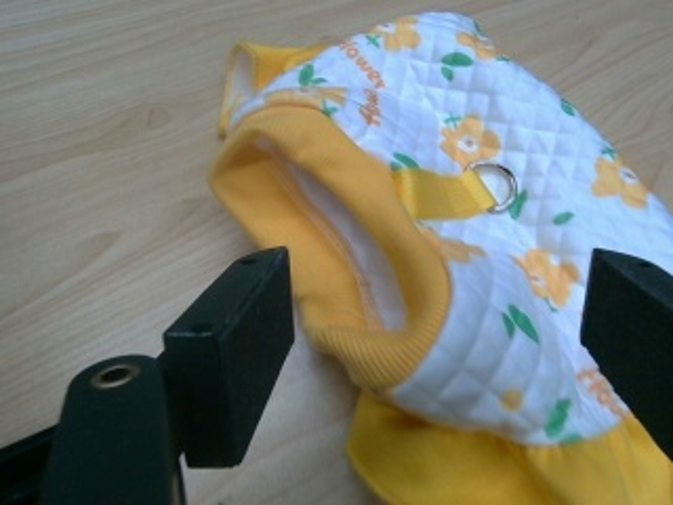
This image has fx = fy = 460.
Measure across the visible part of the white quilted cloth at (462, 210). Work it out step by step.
Real size ≈ 18.4 cm
Opposite edges: (336, 47), (620, 416)
Size in the image = √((620 - 336)² + (416 - 47)²) = 466 px
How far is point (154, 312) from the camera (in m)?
0.170
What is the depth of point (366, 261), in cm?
16.1
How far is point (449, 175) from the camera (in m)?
0.193
